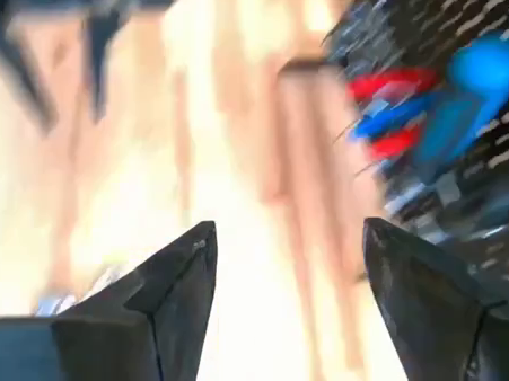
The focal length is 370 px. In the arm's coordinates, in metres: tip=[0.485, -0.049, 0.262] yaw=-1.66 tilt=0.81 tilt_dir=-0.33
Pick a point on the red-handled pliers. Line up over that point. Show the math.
Red-handled pliers: at (402, 82)
Where the gripper would land: (196, 307)
Error right in the picture ≈ 0.145 m
Error up in the picture ≈ 0.172 m
Picture right, in the arm's axes = (cos(yaw), sin(yaw)) = (cos(-1.66), sin(-1.66)) = (-0.089, -0.996)
Picture up, in the arm's axes = (-sin(yaw), cos(yaw)) = (0.996, -0.089)
Move = error right × picture right + error up × picture up = 0.145 × (-0.089, -0.996) + 0.172 × (0.996, -0.089) = (0.158, -0.160) m
New position = tip + move = (0.485, -0.049) + (0.158, -0.160) = (0.643, -0.209) m
Distance to move = √(0.158² + (-0.160)²) = 0.225 m
Lined up to begin with (within 0.02 m)? 0.225 ≥ 0.02, so no
